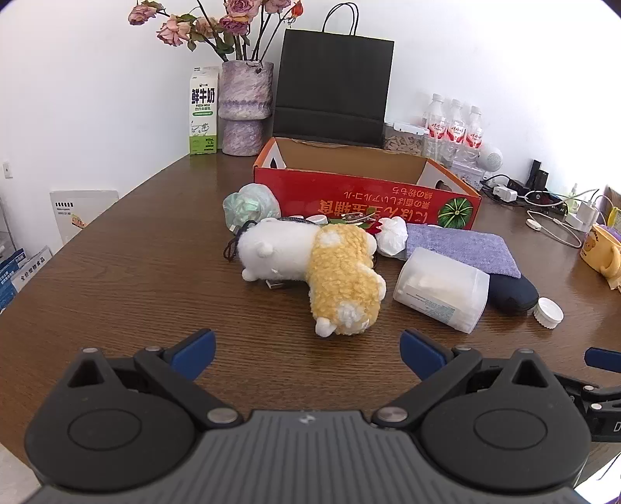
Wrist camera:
The estimated depth of the point at (x=262, y=223) from the camera is 10.1 inches.
The estimated depth of the point at (x=228, y=261) from the camera is 11.8 inches.
Looking through the camera, the point at (x=250, y=111) is about 23.8 inches away.
The point at (x=387, y=146) has a depth from the camera of 25.4 inches.
The distance from the camera to the point at (x=113, y=55) is 23.0 inches.
